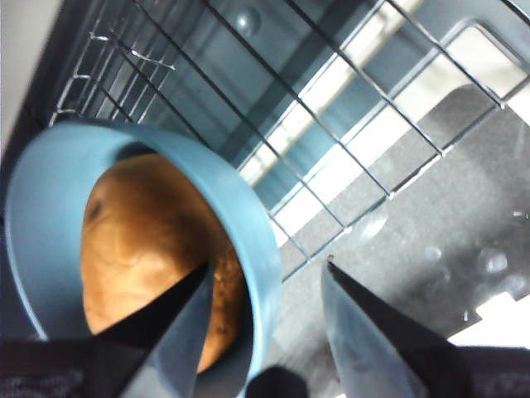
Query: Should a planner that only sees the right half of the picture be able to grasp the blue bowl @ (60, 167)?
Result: no
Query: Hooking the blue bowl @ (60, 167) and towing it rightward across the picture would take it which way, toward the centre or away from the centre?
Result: toward the centre
